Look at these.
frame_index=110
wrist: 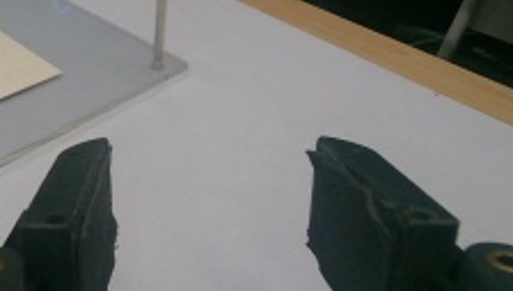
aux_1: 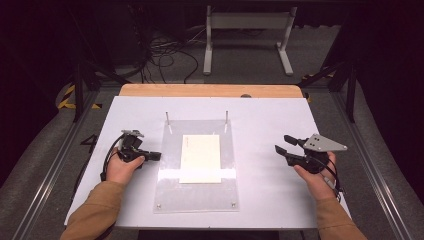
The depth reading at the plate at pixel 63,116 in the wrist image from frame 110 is 26.8 cm.
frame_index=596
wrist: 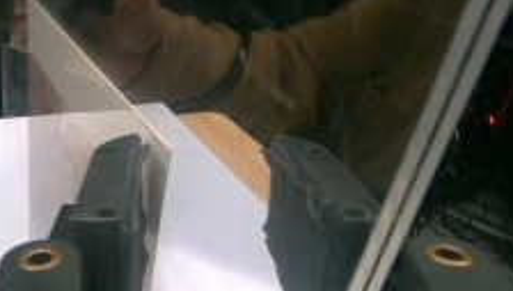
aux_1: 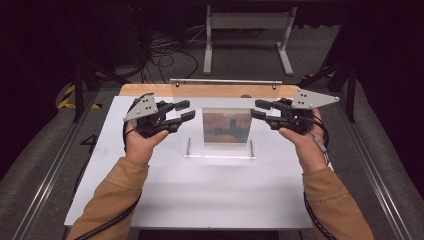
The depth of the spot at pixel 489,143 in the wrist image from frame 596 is 203.5 cm.
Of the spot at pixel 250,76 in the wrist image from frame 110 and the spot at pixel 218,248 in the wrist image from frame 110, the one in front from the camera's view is the spot at pixel 218,248 in the wrist image from frame 110.
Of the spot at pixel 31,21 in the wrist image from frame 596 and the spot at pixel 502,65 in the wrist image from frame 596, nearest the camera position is the spot at pixel 31,21 in the wrist image from frame 596.
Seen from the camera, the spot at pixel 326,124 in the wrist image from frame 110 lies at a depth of 31.6 cm.
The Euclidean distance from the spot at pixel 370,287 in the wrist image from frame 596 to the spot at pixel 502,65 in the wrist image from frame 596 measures 207.4 cm.
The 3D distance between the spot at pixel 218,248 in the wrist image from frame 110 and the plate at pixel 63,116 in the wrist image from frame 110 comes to 12.0 cm.
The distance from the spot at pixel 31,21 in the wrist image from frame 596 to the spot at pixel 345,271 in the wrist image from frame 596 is 16.9 cm.
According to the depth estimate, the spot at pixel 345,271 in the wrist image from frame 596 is 7.6 cm from the camera.
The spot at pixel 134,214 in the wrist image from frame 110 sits 22.5 cm from the camera.
